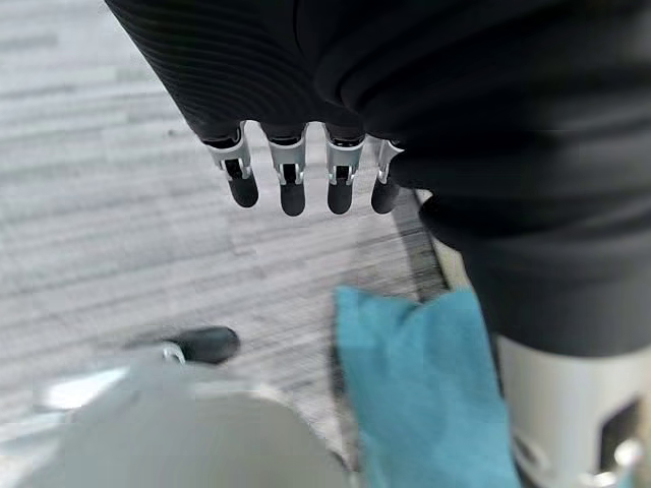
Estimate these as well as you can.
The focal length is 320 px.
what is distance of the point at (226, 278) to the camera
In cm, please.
58.1

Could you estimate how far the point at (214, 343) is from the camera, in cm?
54.2

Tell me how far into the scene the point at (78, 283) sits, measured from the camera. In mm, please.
530

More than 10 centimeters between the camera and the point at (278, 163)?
yes

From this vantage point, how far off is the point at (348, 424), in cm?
56.6

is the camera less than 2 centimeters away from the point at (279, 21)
no

